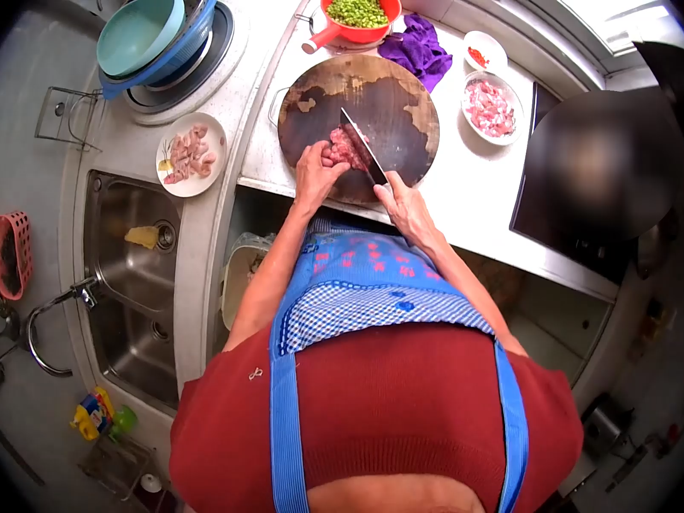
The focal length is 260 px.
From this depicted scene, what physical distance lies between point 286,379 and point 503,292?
5.863 ft

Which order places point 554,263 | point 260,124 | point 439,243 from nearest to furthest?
point 439,243, point 260,124, point 554,263

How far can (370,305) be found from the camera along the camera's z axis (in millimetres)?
232

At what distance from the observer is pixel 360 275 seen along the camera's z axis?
293 mm

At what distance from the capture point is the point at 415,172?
19.26 inches

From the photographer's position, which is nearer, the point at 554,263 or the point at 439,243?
the point at 439,243

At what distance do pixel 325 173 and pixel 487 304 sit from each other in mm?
325

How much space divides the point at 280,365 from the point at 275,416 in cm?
4.4

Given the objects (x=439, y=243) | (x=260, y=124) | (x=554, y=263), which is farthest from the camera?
(x=554, y=263)

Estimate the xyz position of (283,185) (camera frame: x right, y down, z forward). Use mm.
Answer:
(-121, -147, 523)

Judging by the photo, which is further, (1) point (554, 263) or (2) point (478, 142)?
(1) point (554, 263)

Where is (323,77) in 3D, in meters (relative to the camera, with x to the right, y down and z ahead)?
(-0.040, -0.359, 0.440)

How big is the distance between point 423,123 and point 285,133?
277 mm

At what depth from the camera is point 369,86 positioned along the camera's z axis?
446 millimetres

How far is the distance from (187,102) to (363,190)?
0.43m

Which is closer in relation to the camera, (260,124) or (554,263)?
(260,124)

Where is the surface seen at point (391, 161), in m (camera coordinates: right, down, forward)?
(0.096, -0.185, 0.483)

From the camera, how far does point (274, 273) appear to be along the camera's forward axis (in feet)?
1.22

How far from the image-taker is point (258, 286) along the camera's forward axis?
36.3cm

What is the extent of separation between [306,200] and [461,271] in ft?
0.84

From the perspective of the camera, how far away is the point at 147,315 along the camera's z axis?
2.210 feet

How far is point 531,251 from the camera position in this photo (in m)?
0.57

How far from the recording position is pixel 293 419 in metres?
0.15
